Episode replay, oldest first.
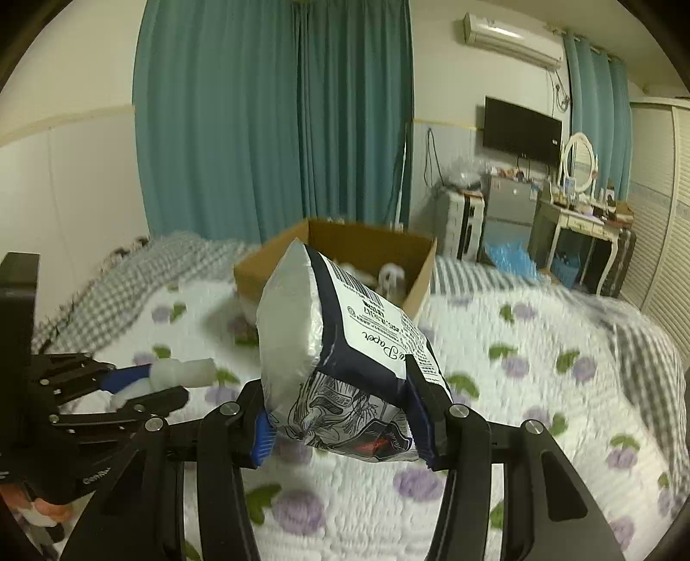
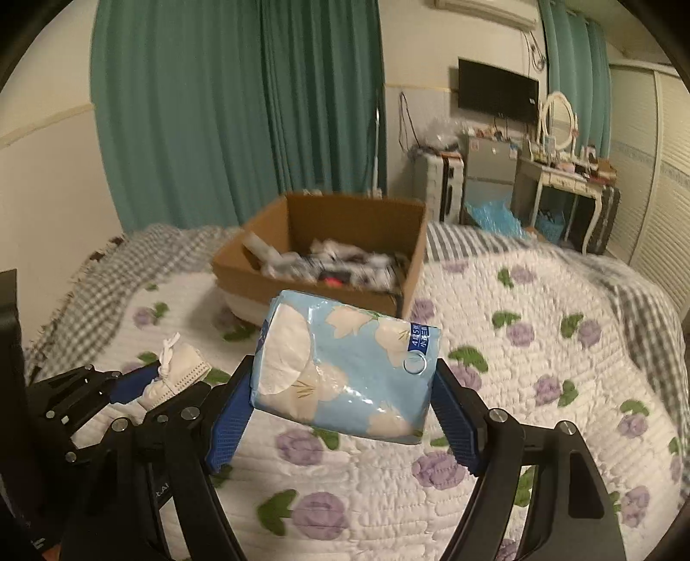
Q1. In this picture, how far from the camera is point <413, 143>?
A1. 69.9 inches.

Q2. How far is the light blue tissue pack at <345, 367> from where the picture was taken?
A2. 3.9 inches.

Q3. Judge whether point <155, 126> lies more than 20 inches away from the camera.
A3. Yep.

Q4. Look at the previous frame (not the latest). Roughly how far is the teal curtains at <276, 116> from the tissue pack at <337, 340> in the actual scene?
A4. 74.9 inches.

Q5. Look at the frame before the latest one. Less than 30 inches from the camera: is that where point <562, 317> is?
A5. Yep.

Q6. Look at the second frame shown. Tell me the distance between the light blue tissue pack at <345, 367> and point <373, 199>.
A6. 11.8 inches.

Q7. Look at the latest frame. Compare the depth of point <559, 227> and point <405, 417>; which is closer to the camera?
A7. Point <405, 417>.

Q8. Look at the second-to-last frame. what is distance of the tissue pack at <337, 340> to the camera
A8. 3.2 inches.

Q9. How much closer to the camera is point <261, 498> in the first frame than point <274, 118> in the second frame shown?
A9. 59.8 inches.

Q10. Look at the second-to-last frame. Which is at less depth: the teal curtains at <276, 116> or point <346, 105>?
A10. The teal curtains at <276, 116>.

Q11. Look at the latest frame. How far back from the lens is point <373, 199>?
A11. 13.9 inches.

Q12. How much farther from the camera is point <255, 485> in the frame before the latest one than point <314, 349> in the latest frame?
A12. 3.3 inches.

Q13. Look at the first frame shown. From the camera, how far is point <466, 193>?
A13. 60.7 inches.

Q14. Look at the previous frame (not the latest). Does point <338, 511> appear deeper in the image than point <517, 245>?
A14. Nope.

